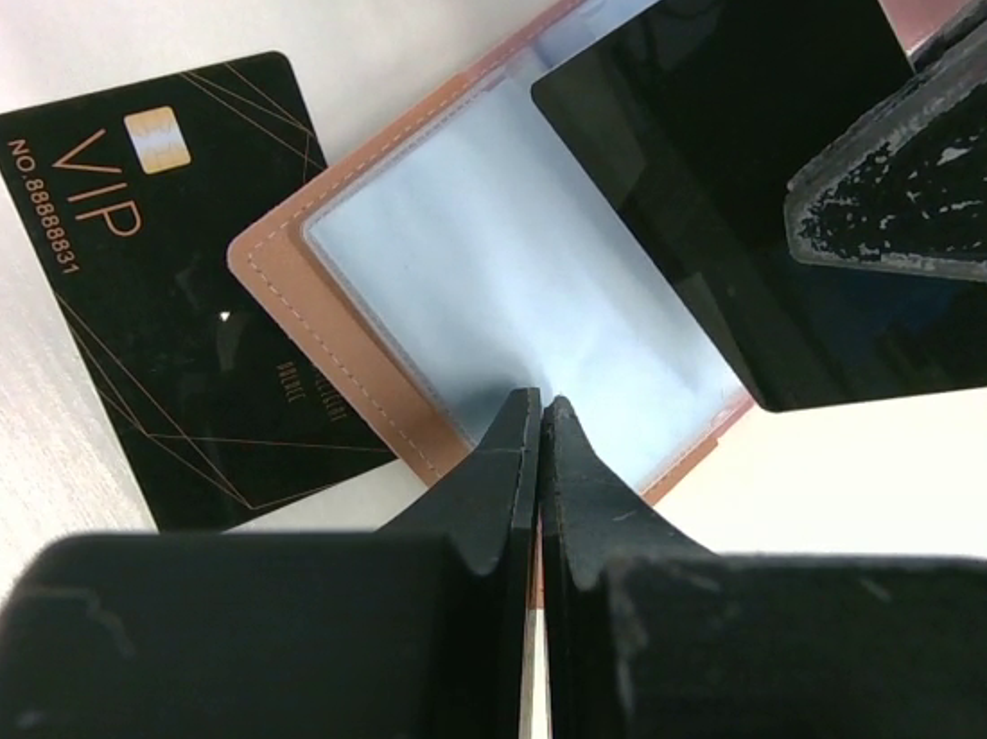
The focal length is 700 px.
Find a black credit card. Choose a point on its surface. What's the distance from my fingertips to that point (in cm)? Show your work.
Where the fingertips would meet: pixel (537, 414), depth ≈ 14.9 cm
Black credit card: pixel (135, 180), depth ≈ 12.8 cm
Ahead = object depth − fingertip depth = 12.8 − 14.9 = -2.1 cm
Right of the fingertips ≈ -7.4 cm
Down from the fingertips ≈ -4.6 cm
Total distance = √(ahead² + right² + down²) = √((-2.1)² + (-7.4)² + (-4.6)²) = 9.0 cm
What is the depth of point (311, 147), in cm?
13.8
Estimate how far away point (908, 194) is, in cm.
9.5
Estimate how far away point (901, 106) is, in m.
0.089
